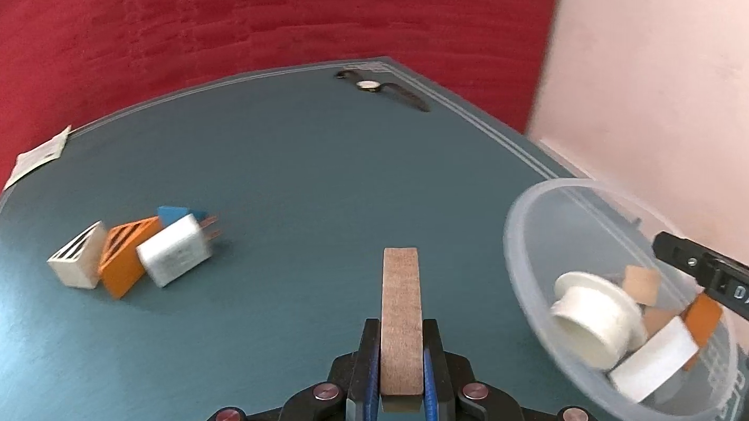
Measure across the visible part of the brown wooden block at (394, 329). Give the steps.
Physical size ~ 1.4 cm
Opposite edges: (380, 329), (422, 329)
Size in the image = 422 - 380 = 42 px
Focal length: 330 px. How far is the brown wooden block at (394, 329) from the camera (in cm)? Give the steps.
Distance from the camera = focal length * physical size / size in the image = 330 * 1.4 / 42 = 11.0 cm
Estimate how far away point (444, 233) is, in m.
0.241
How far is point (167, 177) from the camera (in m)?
0.251
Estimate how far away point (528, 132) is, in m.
0.965
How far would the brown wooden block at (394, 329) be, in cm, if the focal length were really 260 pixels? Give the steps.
Distance from the camera = focal length * physical size / size in the image = 260 * 1.4 / 42 = 8.7 cm
